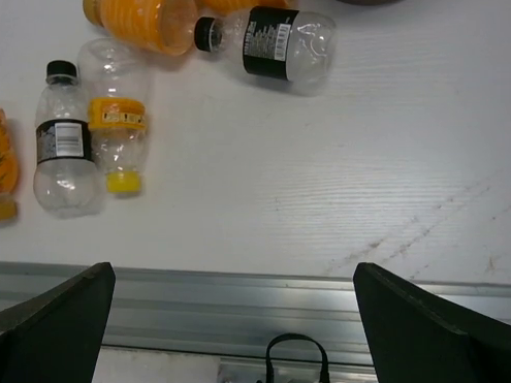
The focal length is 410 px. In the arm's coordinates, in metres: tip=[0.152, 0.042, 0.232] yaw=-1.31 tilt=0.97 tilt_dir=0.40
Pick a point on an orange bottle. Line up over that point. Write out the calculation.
Orange bottle: at (148, 13)
Spot straight below the gripper: (285, 261)
Offset right in the image: about -0.113 m
Offset up in the image: about 0.225 m
Image right, in the arm's axes = (cos(yaw), sin(yaw)) = (cos(-1.31), sin(-1.31)) = (0.258, -0.966)
Image up, in the arm's axes = (-sin(yaw), cos(yaw)) = (0.966, 0.258)
Move = offset right * image right + offset up * image up = -0.113 * (0.258, -0.966) + 0.225 * (0.966, 0.258) = (0.188, 0.167) m
Goal = tip + move = (0.152, 0.042) + (0.188, 0.167) = (0.340, 0.209) m
Length of the move = sqrt(0.188^2 + 0.167^2) = 0.251 m
Lined up already (within 0.02 m)? 0.251 >= 0.02, so no
